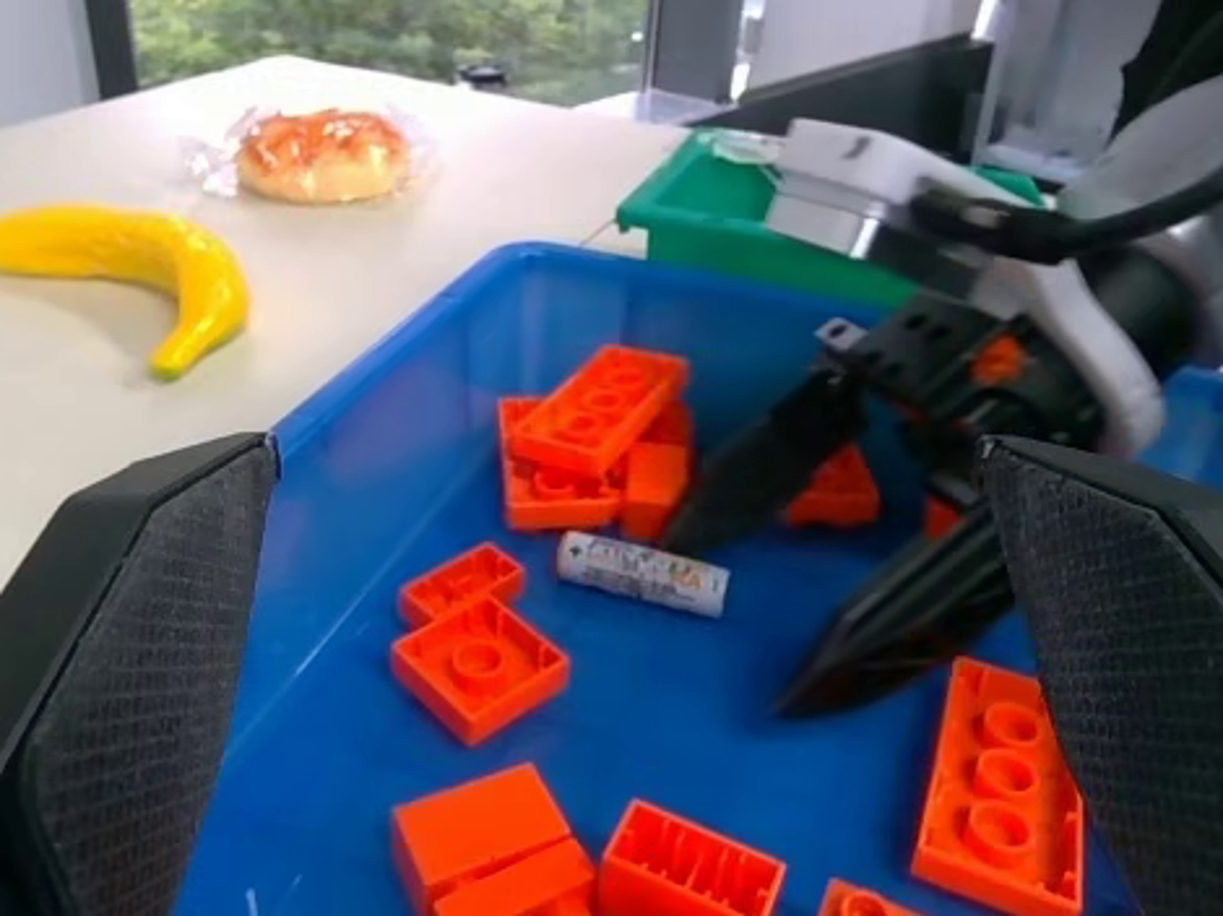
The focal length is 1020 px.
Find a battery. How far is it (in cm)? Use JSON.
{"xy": [641, 573], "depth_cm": 27.9}
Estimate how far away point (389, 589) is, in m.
0.280
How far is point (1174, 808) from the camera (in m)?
0.070
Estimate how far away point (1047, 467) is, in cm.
8.9
